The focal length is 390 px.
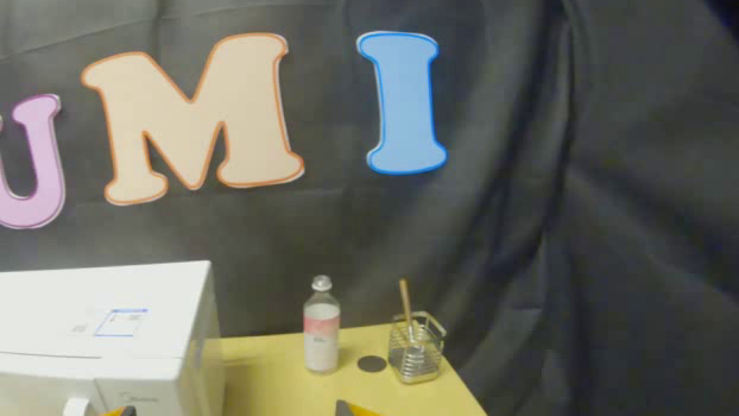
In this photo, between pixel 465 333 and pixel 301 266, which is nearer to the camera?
pixel 301 266

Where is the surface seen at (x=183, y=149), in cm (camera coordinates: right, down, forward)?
(-31.0, -12.3, 59.2)

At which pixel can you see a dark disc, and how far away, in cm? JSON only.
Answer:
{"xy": [371, 365], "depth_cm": 63.3}

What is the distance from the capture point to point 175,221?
2.016 ft

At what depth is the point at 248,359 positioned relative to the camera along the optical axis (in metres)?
0.63

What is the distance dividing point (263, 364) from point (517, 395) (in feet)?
2.32

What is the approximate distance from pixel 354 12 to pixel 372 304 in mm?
637

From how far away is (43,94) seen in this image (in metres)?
0.49

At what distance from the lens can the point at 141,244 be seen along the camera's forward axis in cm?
60.5

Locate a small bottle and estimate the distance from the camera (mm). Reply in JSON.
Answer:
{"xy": [319, 339], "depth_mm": 589}

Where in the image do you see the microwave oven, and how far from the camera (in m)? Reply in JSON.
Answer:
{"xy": [62, 364], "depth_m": 0.227}

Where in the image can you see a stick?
(404, 297)

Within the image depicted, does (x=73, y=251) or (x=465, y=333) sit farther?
(x=465, y=333)

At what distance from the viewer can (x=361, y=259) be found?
72.8 centimetres

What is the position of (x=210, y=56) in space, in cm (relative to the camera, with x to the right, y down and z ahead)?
(-24.5, -30.7, 57.2)

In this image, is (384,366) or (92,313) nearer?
(92,313)

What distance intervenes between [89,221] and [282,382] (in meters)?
0.49

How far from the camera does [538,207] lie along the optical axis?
787mm

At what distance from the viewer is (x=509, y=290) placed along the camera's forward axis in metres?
0.83

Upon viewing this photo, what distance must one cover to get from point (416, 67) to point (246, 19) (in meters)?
0.31

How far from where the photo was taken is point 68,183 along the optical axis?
21.34 inches
